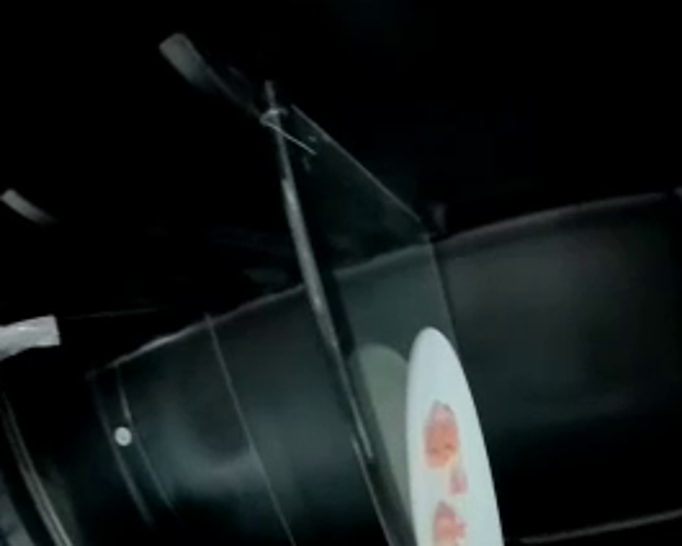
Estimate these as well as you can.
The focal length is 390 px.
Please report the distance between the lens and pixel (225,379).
404 mm
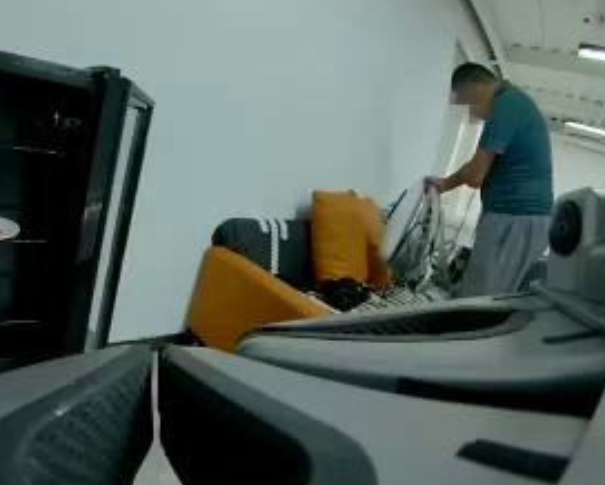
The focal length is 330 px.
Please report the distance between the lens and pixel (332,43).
1520 mm
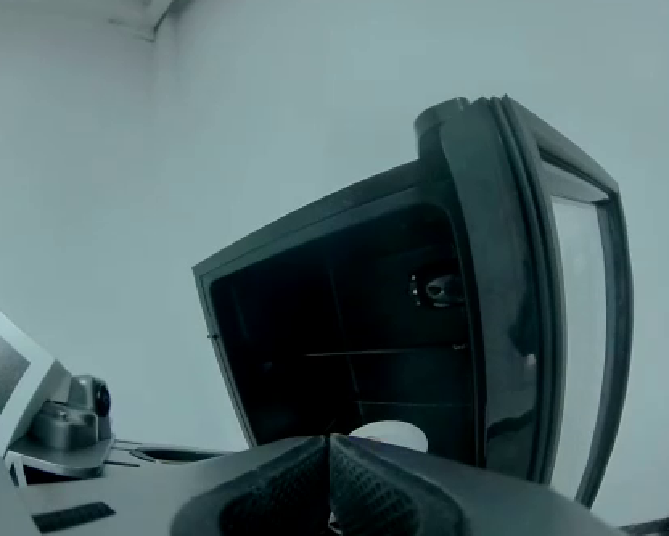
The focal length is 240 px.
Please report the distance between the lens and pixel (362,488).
66 mm
